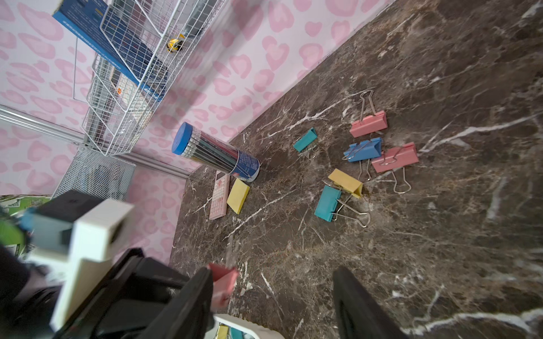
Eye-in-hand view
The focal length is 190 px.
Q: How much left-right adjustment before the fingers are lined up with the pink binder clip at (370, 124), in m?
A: right 0.155
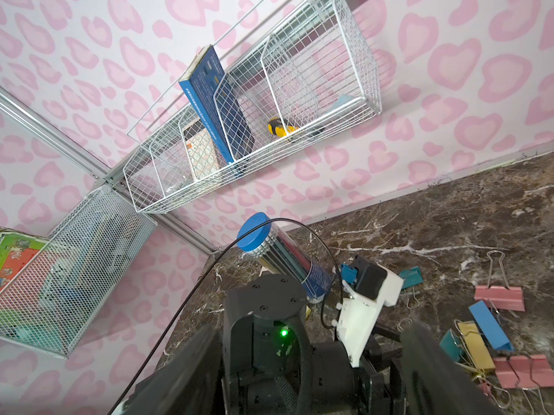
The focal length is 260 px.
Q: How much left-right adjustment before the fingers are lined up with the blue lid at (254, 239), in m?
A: left 0.087
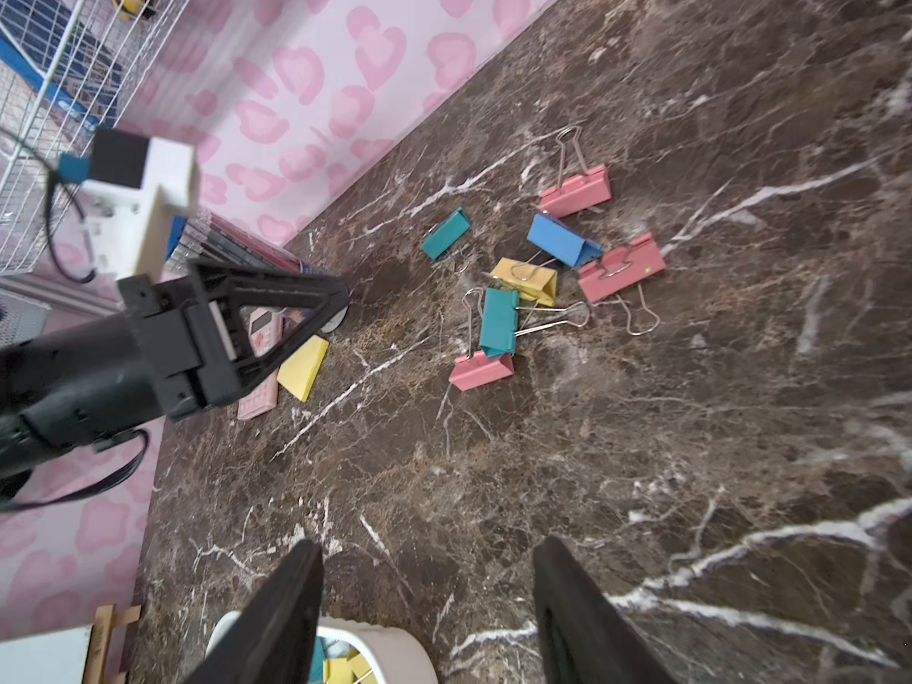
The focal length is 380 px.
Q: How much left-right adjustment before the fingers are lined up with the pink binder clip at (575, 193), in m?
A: right 0.116
